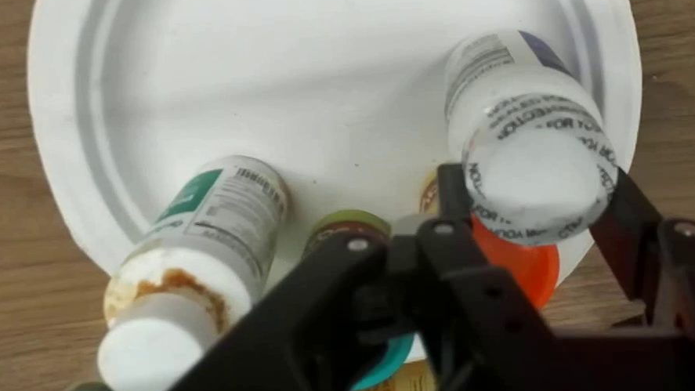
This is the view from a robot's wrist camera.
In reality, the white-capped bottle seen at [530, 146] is 0.039 meters wide.
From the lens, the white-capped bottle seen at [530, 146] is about 0.143 meters away.
